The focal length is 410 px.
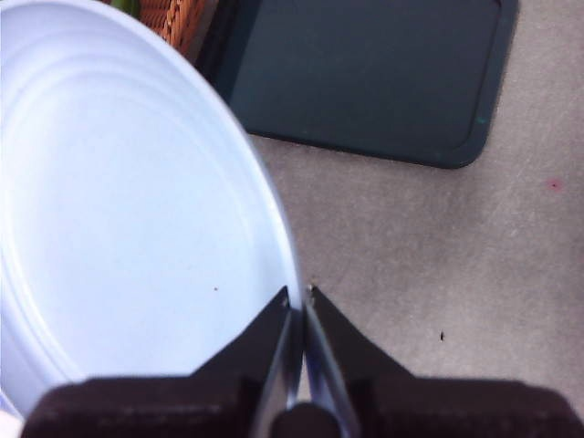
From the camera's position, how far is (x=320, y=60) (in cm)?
36.7

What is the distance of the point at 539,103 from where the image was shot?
311 millimetres

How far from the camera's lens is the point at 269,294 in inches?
5.89

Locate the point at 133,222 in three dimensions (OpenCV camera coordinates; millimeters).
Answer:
(-69, 2, 171)

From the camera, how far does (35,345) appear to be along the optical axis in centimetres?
19.8

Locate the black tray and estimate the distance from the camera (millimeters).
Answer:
(365, 73), 352 millimeters

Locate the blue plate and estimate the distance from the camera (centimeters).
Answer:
(119,210), 17.2 centimeters

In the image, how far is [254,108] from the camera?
37.2 centimetres

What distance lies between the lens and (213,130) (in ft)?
0.464

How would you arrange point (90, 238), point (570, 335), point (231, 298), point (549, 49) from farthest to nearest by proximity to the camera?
point (549, 49) > point (570, 335) > point (90, 238) > point (231, 298)

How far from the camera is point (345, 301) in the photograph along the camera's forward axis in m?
0.311

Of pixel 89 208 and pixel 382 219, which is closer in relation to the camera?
pixel 89 208

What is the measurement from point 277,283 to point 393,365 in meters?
0.068

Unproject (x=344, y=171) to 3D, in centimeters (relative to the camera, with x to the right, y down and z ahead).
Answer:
(3.7, -3.8, 33.8)

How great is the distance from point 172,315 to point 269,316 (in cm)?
8.3

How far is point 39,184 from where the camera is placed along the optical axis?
0.183 metres

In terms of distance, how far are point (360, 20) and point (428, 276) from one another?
0.760ft

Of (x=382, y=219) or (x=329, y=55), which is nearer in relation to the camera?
(x=382, y=219)

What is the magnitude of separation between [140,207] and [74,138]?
0.132 feet
